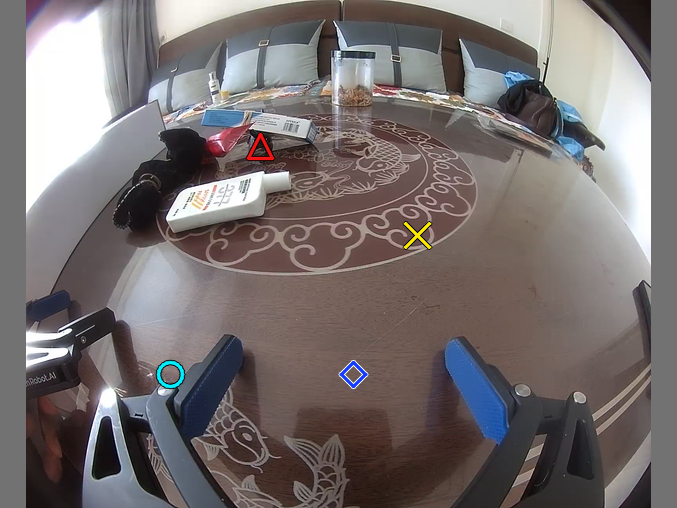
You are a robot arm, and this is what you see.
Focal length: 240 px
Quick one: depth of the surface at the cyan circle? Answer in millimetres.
Around 99mm.
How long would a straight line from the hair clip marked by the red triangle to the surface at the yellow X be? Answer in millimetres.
Around 218mm, point to point.
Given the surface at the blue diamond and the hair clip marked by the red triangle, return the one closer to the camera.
Going with the surface at the blue diamond.
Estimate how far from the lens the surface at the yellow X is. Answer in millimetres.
The surface at the yellow X sits about 164mm away.
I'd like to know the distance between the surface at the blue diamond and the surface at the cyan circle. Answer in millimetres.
Straight line: 102mm.
